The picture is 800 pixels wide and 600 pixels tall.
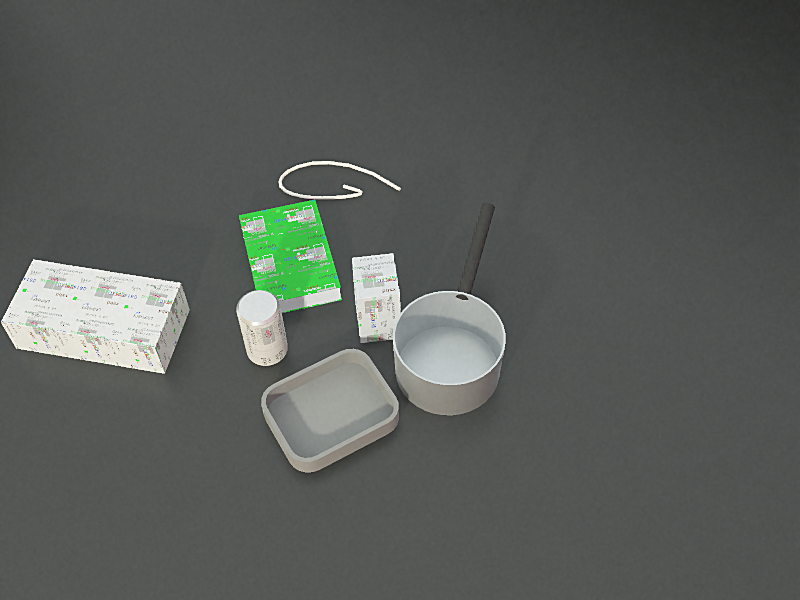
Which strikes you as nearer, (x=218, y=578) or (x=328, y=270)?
(x=218, y=578)

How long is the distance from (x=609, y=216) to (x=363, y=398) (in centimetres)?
56.1

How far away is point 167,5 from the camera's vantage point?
2131 mm

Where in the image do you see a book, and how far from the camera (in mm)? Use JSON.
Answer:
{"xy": [291, 255], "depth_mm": 1696}

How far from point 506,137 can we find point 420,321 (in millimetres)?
471

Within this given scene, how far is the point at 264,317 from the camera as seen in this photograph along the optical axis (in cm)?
151.9

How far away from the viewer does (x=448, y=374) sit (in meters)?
1.595

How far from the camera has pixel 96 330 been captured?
5.128 ft

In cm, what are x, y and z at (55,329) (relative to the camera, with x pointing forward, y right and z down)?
(156.5, -53.2, 4.6)

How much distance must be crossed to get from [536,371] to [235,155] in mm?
702

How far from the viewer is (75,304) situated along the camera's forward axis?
159.2 cm

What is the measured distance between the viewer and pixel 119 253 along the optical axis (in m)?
1.748

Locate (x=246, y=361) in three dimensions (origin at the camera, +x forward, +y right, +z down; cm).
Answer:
(161.8, -24.5, 9.8)

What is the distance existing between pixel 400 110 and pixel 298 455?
0.748 metres

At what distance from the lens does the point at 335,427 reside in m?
1.544

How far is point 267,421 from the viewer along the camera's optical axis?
1.540m

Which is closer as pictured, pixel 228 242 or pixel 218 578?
pixel 218 578

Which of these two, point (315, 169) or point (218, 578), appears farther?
point (315, 169)
